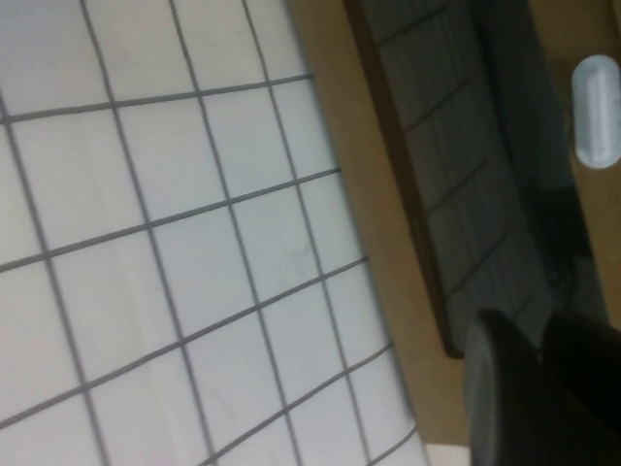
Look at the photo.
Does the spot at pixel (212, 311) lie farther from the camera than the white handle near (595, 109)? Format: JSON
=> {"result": true}
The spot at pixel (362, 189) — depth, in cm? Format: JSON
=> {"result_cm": 28.8}
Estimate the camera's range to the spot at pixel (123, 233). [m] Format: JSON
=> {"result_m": 0.224}
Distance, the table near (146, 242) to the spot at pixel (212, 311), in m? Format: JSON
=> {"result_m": 0.040}
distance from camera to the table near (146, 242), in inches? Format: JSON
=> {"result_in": 9.0}
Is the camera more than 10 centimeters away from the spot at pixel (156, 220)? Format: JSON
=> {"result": true}
